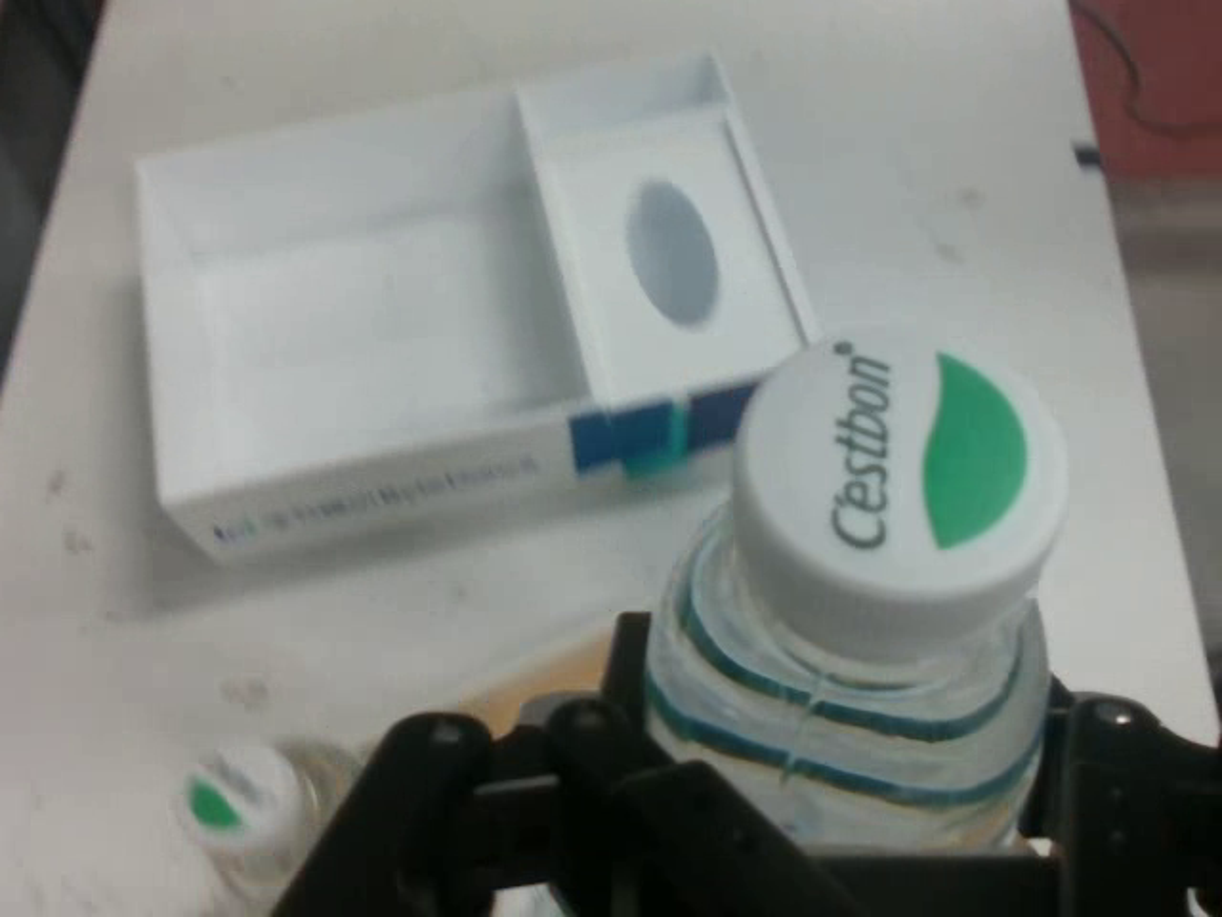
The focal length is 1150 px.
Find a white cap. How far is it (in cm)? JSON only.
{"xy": [243, 793], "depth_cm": 33.2}
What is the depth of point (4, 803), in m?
0.52
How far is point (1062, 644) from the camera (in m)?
0.54
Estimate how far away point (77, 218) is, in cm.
67.0
